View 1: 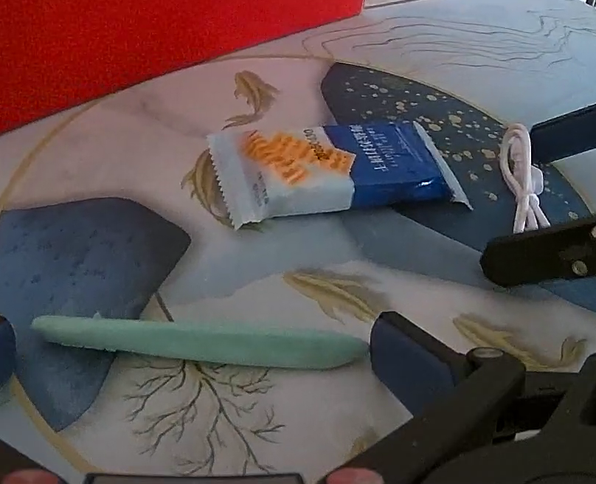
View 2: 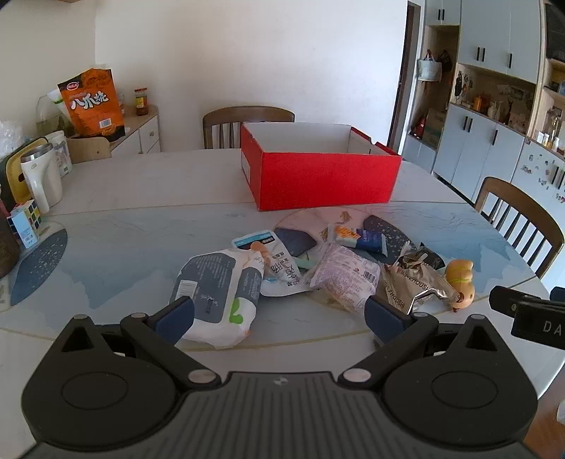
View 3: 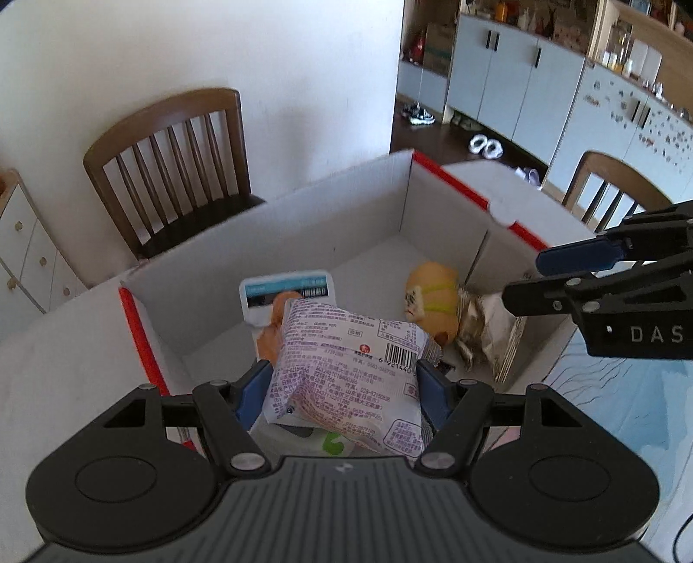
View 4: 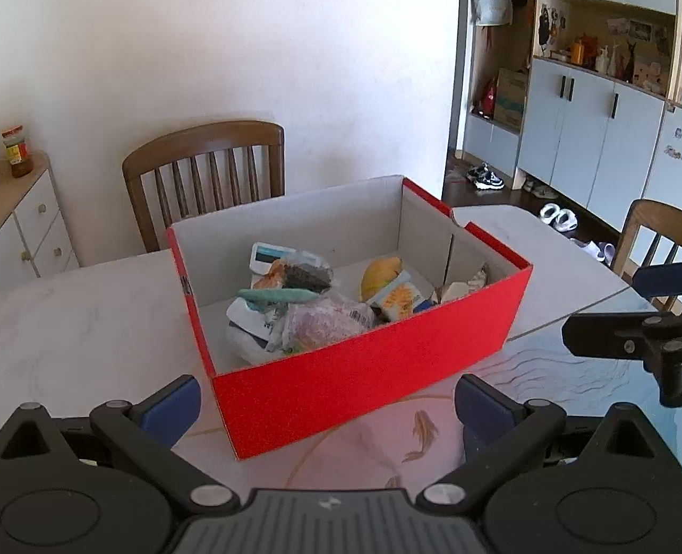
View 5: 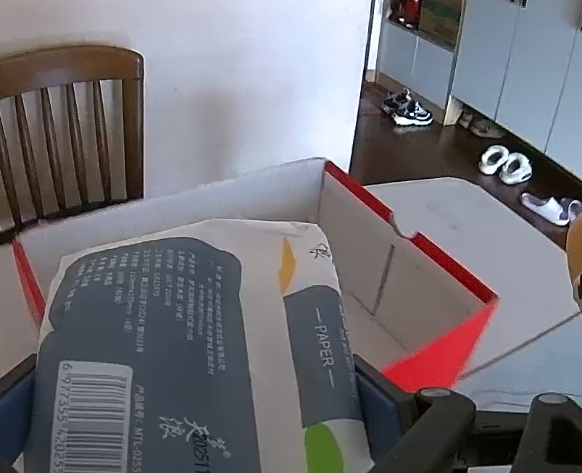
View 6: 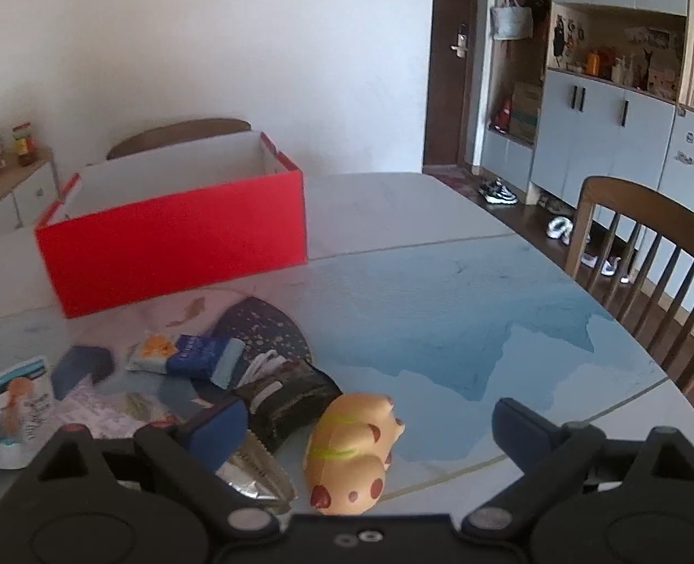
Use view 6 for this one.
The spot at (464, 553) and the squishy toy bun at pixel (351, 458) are 16 centimetres apart.
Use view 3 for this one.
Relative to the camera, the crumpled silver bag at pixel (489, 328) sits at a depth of 24 centimetres.
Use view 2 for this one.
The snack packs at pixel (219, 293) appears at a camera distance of 26 centimetres.
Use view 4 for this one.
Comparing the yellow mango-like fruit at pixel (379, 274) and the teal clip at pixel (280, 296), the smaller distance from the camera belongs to the teal clip.
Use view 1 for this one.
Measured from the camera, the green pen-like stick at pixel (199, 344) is 15 centimetres away.
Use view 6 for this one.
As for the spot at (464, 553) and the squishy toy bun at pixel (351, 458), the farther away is the squishy toy bun at pixel (351, 458).
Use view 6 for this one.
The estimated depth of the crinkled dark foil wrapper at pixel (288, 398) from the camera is 25 centimetres.
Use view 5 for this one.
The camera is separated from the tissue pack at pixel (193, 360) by 13 centimetres.
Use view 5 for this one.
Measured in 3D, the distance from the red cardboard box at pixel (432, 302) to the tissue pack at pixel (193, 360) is 32 centimetres.
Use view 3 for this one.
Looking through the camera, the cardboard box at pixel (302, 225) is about 26 centimetres away.
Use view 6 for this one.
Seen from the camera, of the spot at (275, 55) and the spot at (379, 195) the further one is the spot at (275, 55).
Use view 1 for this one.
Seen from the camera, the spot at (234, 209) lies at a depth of 19 centimetres.
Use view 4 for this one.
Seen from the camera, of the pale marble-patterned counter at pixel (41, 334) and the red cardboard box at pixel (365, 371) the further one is the pale marble-patterned counter.
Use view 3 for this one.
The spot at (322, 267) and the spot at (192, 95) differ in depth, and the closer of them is the spot at (322, 267).
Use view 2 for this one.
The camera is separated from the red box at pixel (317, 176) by 44 centimetres.
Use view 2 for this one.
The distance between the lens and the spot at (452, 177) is 221 centimetres.
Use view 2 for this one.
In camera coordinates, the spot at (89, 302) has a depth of 27 centimetres.
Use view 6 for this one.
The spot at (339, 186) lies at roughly 66 centimetres from the camera.
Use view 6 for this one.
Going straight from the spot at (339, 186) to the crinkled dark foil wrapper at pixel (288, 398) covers 47 centimetres.
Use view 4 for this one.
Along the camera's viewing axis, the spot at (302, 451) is 30 centimetres out.
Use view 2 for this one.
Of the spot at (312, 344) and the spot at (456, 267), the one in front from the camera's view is the spot at (312, 344).
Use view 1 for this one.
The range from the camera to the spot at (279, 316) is 17 centimetres.
